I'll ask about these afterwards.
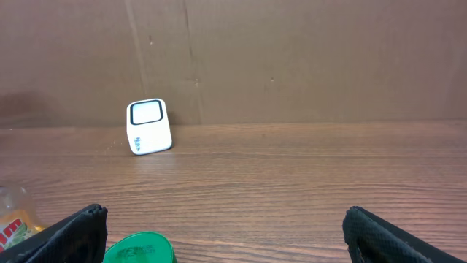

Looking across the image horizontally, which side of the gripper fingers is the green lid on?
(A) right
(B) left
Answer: (B) left
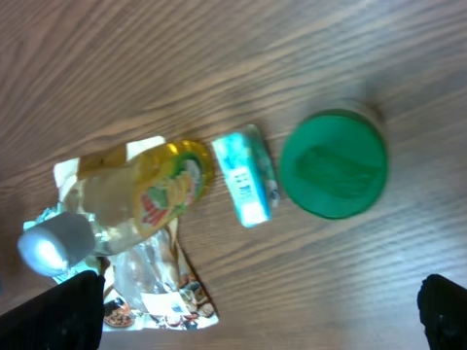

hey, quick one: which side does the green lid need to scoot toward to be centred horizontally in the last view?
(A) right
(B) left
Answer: (B) left
